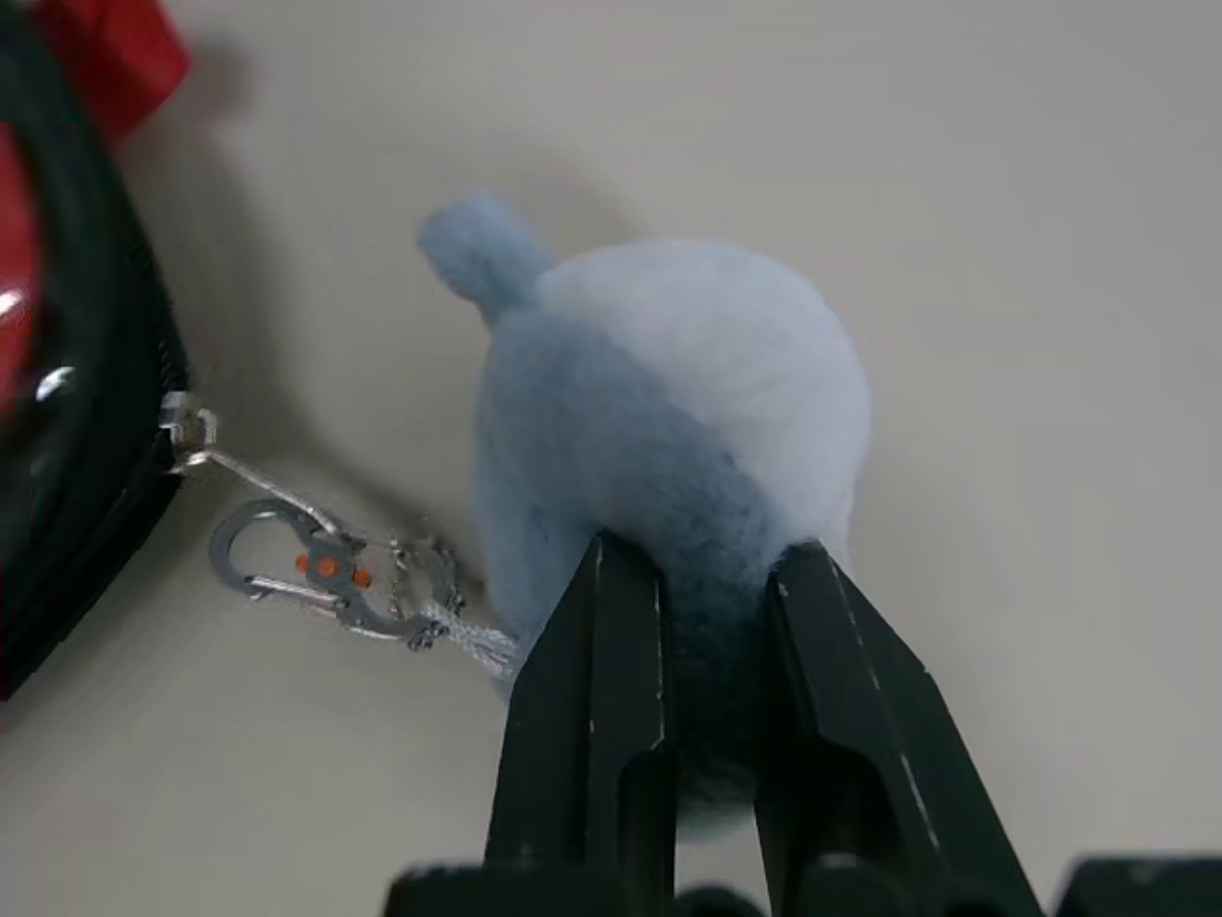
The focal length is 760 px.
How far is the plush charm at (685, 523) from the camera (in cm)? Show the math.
Actual size ≈ 6.5 cm
Opposite edges: (629, 244), (742, 804)
Size in pixels = √((742 - 629)² + (804 - 244)²) = 571 px
Depth = focal length × actual size / size in pixels = 760 × 6.5 / 571 = 8.7 cm
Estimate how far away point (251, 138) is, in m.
0.155
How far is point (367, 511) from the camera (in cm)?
14.3
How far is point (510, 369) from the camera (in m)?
0.090
